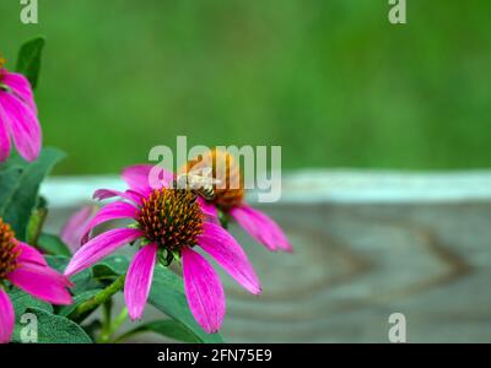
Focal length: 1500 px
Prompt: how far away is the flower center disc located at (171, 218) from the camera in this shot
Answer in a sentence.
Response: The z-distance from the camera to the flower center disc located at (171, 218) is 62.9 cm.

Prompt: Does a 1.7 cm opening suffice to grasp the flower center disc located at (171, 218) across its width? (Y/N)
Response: N

